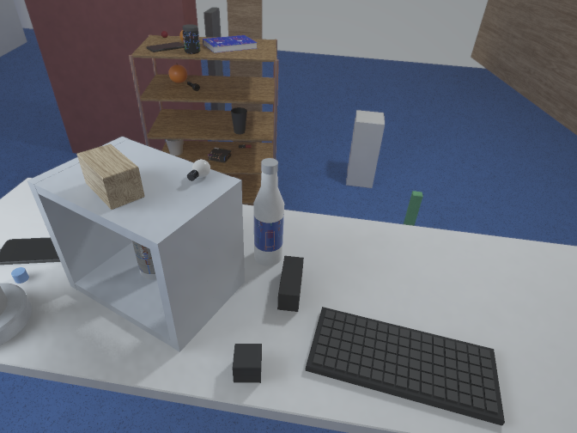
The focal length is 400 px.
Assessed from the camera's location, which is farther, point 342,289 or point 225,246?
point 342,289

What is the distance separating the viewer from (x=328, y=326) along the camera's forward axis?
70.4 cm

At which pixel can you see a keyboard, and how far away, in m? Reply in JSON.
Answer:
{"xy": [407, 364], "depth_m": 0.650}

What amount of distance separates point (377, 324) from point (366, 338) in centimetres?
4.1

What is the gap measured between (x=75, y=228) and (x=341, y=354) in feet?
1.69

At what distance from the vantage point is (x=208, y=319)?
2.356 ft

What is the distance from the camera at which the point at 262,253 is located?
2.699 feet

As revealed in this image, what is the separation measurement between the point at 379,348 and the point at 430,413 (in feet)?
0.39

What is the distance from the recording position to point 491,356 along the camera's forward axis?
2.204ft

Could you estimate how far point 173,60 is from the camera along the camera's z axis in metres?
2.18

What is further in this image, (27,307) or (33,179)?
(27,307)

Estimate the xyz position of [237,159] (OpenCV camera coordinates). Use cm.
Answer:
(-25.3, -28.2, 198.3)

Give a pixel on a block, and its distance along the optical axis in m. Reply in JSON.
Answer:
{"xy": [111, 175], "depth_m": 0.553}

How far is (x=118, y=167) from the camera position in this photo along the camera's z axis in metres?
0.57

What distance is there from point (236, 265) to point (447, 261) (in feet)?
1.52

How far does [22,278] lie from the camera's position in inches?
30.31

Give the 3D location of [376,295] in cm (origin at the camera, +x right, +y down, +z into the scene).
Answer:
(17.3, 15.6, 78.7)

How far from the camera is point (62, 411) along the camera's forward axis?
1.32 m
